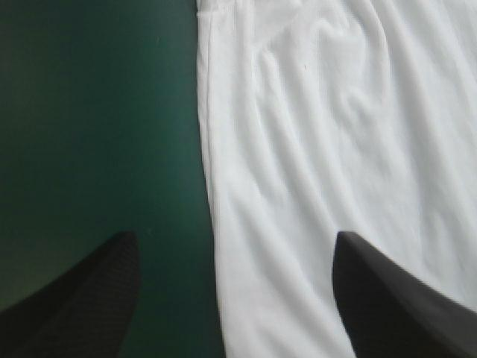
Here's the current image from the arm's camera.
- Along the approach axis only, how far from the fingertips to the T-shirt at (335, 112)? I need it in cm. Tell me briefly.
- Approximately 16.1 centimetres.
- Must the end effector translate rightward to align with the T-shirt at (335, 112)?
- Yep
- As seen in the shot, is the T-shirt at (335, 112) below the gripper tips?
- Nope.
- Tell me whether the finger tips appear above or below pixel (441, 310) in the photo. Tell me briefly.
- In the photo, the finger tips are above pixel (441, 310).
